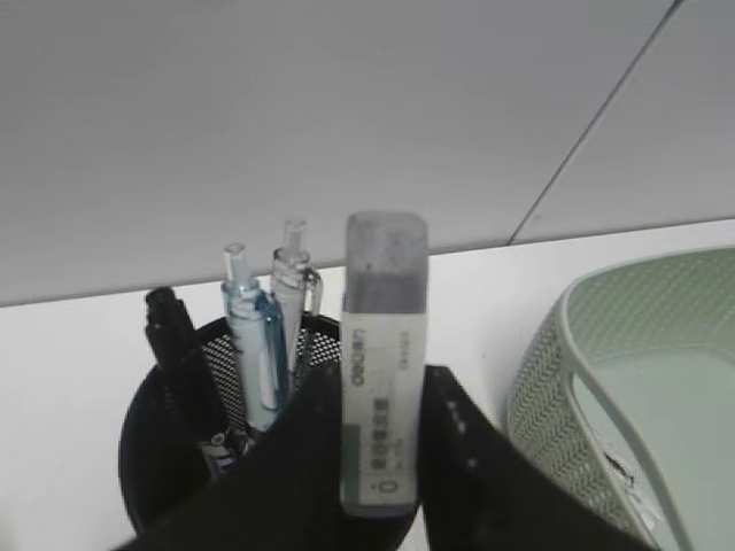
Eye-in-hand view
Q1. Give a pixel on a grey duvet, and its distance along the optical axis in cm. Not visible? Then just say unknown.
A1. unknown

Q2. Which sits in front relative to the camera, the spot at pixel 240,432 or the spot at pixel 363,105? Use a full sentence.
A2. Between the spot at pixel 240,432 and the spot at pixel 363,105, the lens is nearest to the spot at pixel 240,432.

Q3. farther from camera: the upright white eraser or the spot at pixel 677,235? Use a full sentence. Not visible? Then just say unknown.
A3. Comparing the spot at pixel 677,235 and the upright white eraser, the more distant object is the spot at pixel 677,235.

